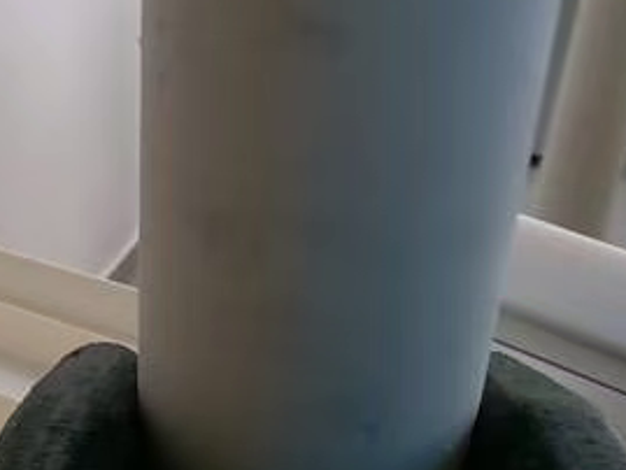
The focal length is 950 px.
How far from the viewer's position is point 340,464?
7.3 centimetres

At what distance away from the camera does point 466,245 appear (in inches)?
2.73

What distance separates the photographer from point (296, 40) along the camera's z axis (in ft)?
0.202

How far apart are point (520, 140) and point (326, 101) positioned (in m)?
0.016

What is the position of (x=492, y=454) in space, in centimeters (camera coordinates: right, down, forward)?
(1.4, 1.7, 7.6)

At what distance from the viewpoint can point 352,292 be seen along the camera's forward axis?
0.067 meters

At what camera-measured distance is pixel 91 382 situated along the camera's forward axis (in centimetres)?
8.1

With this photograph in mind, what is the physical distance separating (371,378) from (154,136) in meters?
0.024

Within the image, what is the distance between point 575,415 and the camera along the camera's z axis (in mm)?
77

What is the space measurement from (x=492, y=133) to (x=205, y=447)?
0.106 ft

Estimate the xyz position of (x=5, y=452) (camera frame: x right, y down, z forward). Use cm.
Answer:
(-2.4, 1.7, 7.2)

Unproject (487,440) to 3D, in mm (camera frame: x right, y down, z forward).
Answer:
(14, 17, 78)

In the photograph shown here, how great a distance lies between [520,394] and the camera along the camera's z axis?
8.0 centimetres

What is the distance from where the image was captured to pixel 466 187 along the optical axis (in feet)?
0.221

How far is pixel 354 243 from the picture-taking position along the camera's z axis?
66 mm

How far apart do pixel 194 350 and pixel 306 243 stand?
0.045ft
